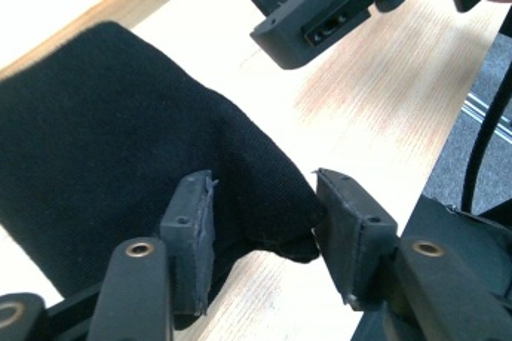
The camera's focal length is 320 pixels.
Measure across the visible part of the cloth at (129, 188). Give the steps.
Physical span: about 7.0 cm
Edge pixels: (42, 268), (226, 100)
Span in pixels = sqrt((226 - 42)^2 + (268 - 100)^2) = 249 px
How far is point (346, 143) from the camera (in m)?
0.177
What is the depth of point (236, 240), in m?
0.100
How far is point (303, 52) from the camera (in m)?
0.128
